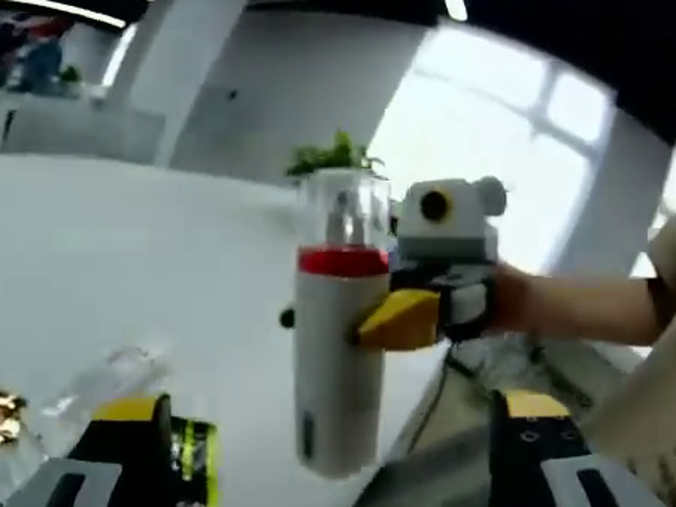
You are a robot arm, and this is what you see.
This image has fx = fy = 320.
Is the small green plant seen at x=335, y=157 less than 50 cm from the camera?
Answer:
nope
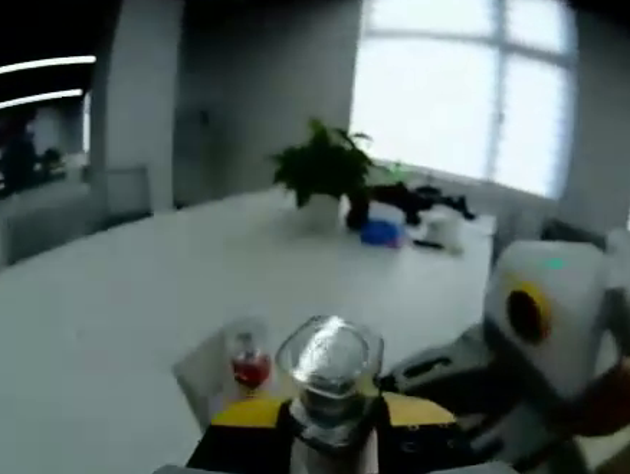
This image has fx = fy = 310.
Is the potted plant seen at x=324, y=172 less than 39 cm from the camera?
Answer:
nope
